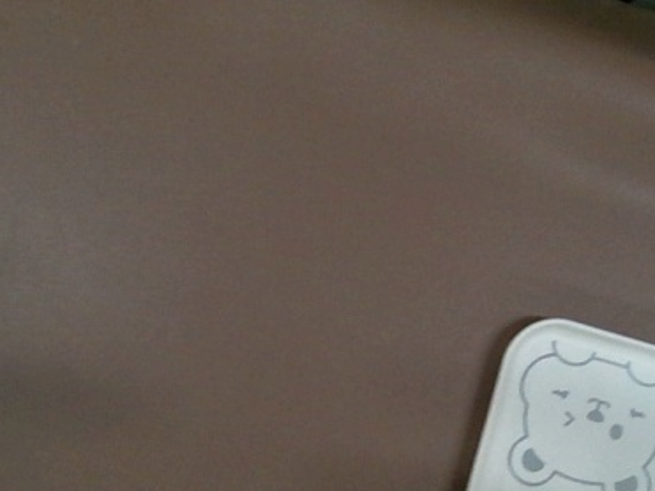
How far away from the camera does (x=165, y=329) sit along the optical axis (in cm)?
40.6

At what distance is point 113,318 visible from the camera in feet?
1.329

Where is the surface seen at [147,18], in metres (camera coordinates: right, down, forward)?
(-0.107, -0.134, 0.425)

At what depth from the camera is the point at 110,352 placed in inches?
15.87

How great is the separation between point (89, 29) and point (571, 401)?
36.8cm

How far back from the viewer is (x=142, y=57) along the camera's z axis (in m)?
0.423

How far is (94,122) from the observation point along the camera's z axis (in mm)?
417

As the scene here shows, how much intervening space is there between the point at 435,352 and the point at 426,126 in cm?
13.9

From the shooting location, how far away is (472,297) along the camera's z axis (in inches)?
16.48

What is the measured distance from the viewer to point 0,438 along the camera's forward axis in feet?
1.293

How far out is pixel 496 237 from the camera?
1.389 ft

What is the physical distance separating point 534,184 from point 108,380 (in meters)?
0.285

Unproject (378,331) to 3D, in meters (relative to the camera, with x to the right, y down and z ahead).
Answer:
(0.031, 0.053, 0.413)

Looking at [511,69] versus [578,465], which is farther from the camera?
[511,69]

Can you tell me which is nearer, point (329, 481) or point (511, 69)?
point (329, 481)

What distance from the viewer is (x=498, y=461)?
405mm

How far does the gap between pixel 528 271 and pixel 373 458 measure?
5.90 inches

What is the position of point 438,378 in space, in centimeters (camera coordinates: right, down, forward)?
(6.8, 8.2, 41.2)

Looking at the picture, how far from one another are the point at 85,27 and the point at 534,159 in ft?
0.927

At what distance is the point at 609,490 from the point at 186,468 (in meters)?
0.261
